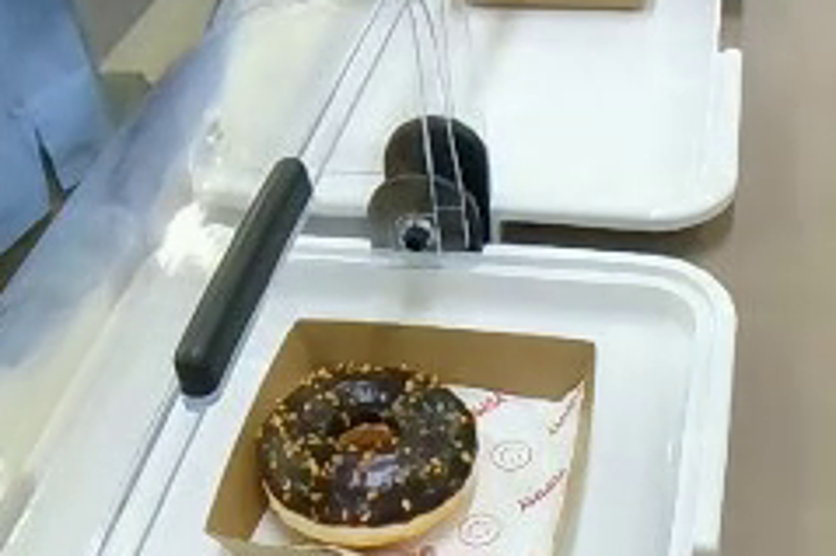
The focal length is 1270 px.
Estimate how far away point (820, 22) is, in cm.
89.0
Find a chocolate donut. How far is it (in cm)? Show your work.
Pixel: (369, 442)
Edges: (260, 456), (473, 456)
Size in the image = 473 - 260 = 213 px
True size ≈ 9.2 cm
Distance from the camera = focal length * true size / size in the image = 1270 * 9.2 / 213 = 54.9 cm
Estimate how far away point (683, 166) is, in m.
0.726
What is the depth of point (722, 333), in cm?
59.1
